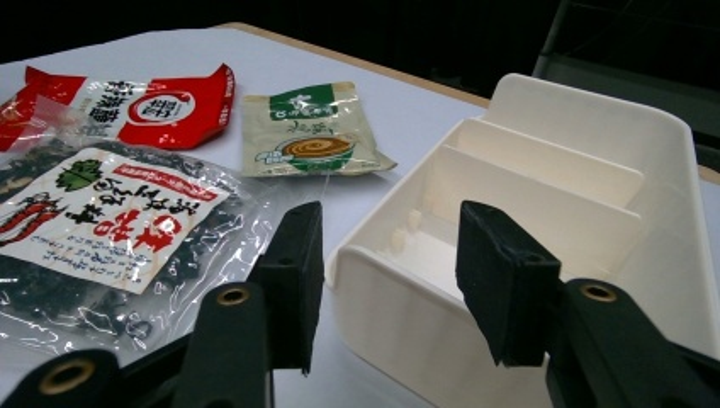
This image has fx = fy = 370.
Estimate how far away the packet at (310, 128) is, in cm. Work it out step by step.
Real size ~ 12.9 cm
Endpoints: (244, 130), (370, 127)
Size in pixels = sqrt((370 - 244)**2 + (130 - 127)**2) = 126 px
Distance = focal length * real size / size in pixels = 370 * 12.9 / 126 = 37.9 cm
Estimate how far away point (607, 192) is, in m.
0.26
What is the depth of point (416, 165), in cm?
25.0
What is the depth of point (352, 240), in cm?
19.7
